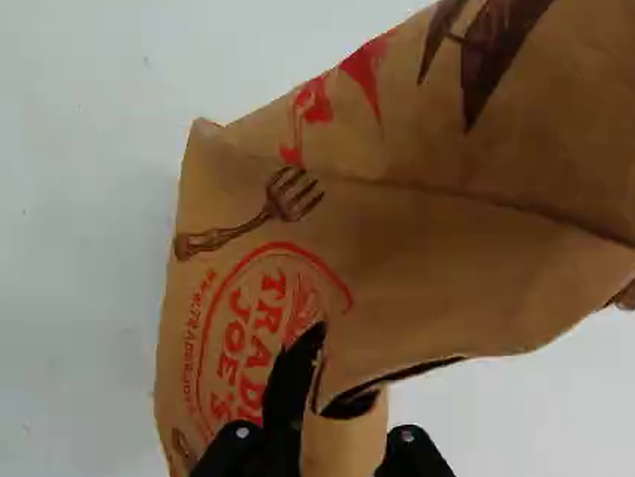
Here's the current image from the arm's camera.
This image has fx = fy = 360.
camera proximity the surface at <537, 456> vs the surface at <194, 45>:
The surface at <194, 45>
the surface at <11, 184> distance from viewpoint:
40.8 cm
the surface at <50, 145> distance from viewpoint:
42.0 cm
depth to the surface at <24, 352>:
42.1 cm
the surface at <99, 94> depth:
43.4 cm
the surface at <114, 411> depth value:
46.1 cm
